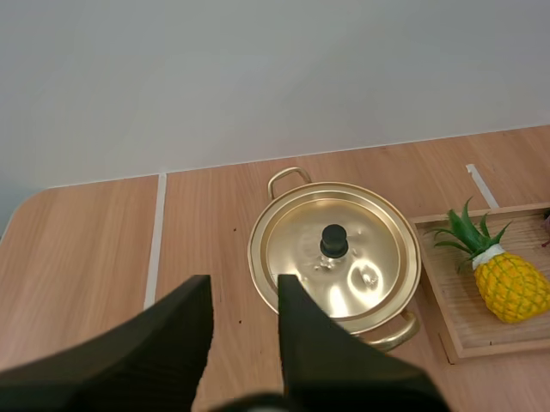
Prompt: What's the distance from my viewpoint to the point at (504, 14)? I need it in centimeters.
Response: 36.4 centimeters.

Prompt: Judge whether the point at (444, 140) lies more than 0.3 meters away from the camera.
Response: Yes.

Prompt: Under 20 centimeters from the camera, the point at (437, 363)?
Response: No.

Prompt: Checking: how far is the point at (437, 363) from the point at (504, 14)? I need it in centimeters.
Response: 38.1 centimeters.

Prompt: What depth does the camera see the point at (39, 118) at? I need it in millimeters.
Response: 403 millimeters.

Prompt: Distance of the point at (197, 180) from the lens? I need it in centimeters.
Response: 49.7 centimeters.

